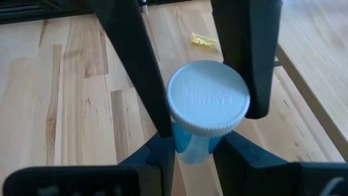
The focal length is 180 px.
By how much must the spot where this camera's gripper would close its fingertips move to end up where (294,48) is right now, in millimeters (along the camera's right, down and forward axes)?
(108, -70, 67)

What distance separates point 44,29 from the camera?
373 mm

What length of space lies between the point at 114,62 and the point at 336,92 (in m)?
0.328

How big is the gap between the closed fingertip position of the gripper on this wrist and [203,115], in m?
0.059

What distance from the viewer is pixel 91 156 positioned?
258 millimetres

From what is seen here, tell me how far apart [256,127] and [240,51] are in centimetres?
25.8

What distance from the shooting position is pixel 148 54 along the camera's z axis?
54 millimetres

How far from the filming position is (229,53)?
0.074m

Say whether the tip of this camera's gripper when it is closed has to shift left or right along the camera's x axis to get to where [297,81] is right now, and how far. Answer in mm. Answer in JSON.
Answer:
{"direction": "right", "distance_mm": 103}

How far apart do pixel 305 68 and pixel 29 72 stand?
423 mm

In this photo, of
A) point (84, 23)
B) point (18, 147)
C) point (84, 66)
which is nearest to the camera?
point (18, 147)

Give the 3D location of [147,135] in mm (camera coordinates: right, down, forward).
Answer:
(-47, 58, 276)

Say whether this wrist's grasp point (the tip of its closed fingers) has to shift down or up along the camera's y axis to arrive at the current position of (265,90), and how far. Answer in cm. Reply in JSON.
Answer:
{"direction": "up", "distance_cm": 2.1}

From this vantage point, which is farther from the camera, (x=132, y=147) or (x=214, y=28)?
(x=214, y=28)

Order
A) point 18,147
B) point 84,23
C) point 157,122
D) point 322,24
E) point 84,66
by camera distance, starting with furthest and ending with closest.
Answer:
point 84,23, point 84,66, point 18,147, point 322,24, point 157,122

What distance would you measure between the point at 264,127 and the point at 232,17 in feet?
0.887

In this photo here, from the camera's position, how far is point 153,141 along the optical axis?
0.077m

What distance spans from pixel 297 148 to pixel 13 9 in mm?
612

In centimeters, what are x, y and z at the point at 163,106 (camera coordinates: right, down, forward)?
(-0.5, 0.3, 6.1)

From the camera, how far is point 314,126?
29.6 centimetres

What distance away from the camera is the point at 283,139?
0.282 meters

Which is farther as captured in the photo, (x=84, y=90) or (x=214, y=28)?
(x=214, y=28)

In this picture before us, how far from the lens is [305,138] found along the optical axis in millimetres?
285

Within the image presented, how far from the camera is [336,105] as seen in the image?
14.7 cm

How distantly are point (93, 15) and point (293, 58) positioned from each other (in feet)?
1.342

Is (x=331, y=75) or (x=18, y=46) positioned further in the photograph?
(x=18, y=46)

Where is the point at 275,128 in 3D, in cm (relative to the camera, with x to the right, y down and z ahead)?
(16.4, 5.0, 29.1)
